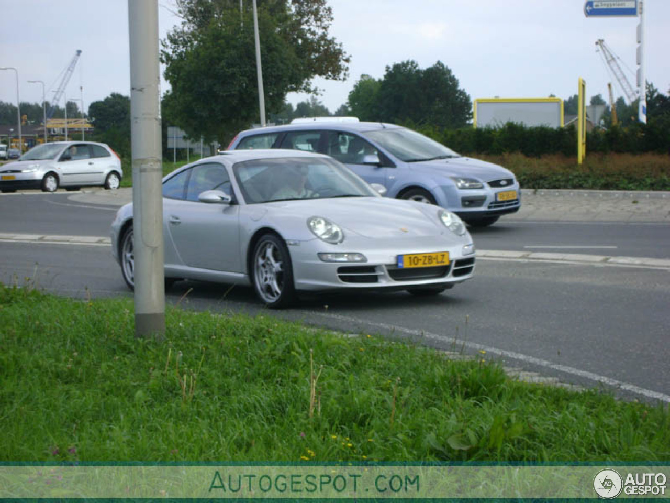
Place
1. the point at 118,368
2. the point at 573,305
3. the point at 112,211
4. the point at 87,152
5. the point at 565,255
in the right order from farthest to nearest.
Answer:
the point at 87,152, the point at 112,211, the point at 565,255, the point at 573,305, the point at 118,368

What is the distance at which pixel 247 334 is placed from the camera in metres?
6.30

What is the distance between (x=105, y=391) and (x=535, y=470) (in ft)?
8.08

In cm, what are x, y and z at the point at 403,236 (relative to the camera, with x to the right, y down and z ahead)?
(59, -13, 849)

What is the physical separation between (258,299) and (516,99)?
100 feet

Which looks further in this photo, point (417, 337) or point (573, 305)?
point (573, 305)

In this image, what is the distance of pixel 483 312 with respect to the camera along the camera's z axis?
819 centimetres

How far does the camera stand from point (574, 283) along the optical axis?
977 cm

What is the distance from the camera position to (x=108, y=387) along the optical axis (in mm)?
5297

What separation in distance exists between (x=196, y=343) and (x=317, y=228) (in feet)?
8.29

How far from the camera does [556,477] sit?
12.2 ft

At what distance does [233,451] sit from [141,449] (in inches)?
15.1

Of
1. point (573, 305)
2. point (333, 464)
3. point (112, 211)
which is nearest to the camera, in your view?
point (333, 464)

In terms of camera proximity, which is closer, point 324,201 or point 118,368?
point 118,368

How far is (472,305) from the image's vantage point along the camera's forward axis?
859 cm

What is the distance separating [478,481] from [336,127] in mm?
12634

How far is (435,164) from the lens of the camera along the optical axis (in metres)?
15.8

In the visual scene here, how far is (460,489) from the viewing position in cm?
367

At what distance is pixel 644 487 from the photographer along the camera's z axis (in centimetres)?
366

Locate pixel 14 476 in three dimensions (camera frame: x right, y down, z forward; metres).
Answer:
(-1.25, 0.87, 3.86)

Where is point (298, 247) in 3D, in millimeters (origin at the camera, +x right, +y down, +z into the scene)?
(-311, -33, 8352)

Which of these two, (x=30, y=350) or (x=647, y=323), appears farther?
(x=647, y=323)

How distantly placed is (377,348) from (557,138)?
21.1 m
